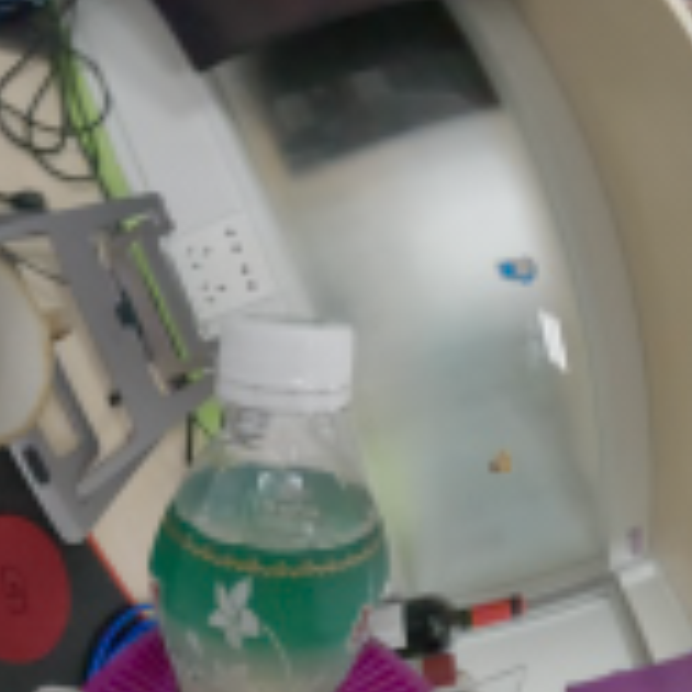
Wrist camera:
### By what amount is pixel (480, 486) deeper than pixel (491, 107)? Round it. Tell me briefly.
Roughly 9 cm farther from the camera.

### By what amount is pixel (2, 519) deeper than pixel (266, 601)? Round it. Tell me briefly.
Roughly 12 cm farther from the camera.

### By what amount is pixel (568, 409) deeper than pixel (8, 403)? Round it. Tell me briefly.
Roughly 29 cm farther from the camera.

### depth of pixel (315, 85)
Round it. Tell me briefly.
Roughly 42 cm.

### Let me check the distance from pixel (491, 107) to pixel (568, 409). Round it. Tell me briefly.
Just about 31 cm.

